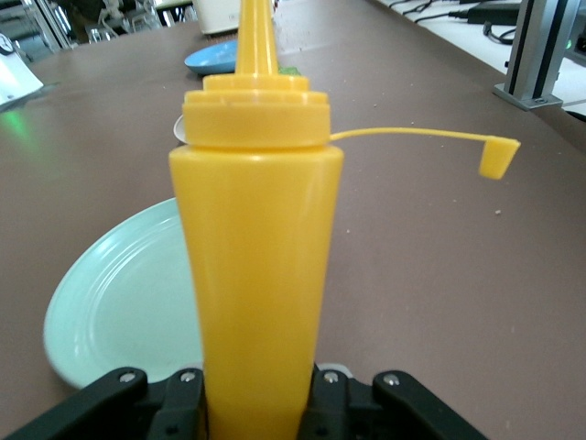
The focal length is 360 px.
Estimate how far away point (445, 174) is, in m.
0.346
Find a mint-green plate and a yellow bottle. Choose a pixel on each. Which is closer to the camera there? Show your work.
Mint-green plate: at (121, 311), depth ≈ 27.5 cm
Yellow bottle: at (257, 171), depth ≈ 7.4 cm
Comparison: 7.4 < 27.5
Closer to the camera: yellow bottle
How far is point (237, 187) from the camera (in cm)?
7.5
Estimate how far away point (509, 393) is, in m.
0.188
